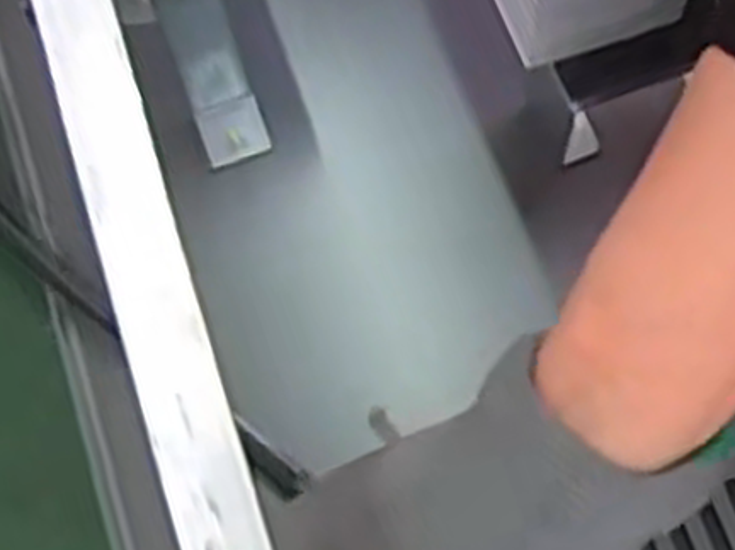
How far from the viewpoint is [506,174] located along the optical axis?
1.427 ft

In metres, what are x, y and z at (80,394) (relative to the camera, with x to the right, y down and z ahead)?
(-0.086, 0.035, 0.417)

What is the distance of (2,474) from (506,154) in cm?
18.3

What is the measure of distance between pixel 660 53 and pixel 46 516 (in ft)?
0.73

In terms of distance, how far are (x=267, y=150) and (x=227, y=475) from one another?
6.55 inches

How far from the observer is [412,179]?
1.427 ft

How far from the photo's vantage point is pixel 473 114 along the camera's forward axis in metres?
0.44

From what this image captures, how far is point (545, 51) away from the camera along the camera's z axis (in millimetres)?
354

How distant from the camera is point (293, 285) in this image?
0.43 metres

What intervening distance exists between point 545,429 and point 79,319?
0.17 m

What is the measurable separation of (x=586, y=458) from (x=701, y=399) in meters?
0.03

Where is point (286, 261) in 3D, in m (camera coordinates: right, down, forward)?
(-0.025, -0.005, 0.431)

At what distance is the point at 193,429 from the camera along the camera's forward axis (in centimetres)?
29.3

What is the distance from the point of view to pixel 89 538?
0.41 m

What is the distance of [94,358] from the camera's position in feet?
1.33

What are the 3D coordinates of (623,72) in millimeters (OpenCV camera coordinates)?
(73, -57, 381)

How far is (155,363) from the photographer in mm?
296
